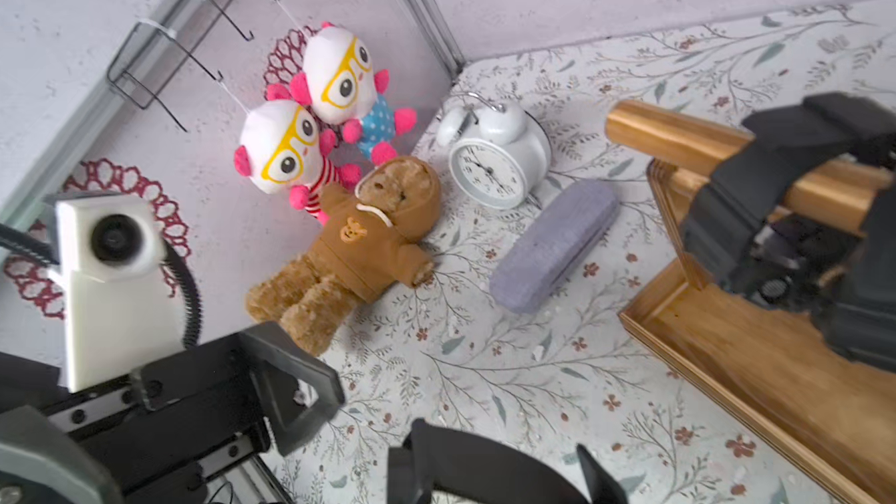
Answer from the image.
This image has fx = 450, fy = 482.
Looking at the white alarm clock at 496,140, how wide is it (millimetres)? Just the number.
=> 123
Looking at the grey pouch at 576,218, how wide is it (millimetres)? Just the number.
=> 61
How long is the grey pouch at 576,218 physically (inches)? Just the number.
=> 6.3
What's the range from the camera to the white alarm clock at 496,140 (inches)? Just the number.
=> 18.4
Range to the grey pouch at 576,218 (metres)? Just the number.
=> 0.455
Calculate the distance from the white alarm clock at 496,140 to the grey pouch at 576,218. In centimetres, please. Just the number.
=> 11.2
